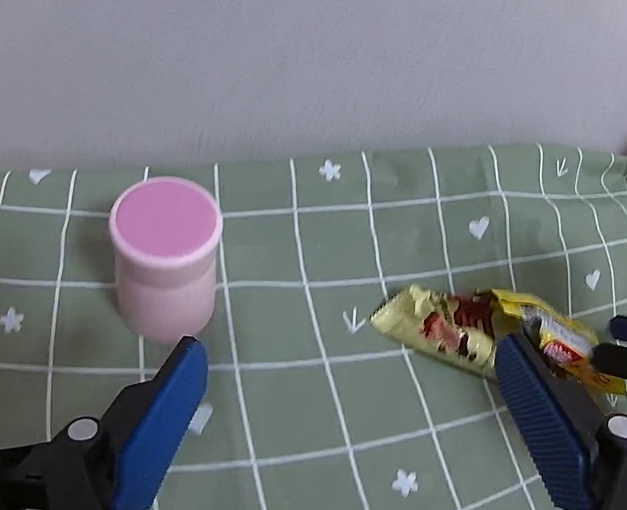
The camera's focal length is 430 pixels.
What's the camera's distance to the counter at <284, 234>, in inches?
approx. 10.4in
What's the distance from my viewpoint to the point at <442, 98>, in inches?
approx. 10.5in
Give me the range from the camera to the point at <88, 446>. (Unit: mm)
approx. 68mm
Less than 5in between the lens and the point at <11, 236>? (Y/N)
N
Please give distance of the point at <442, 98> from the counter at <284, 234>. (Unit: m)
approx. 0.139m
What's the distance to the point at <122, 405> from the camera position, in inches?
approx. 3.3in
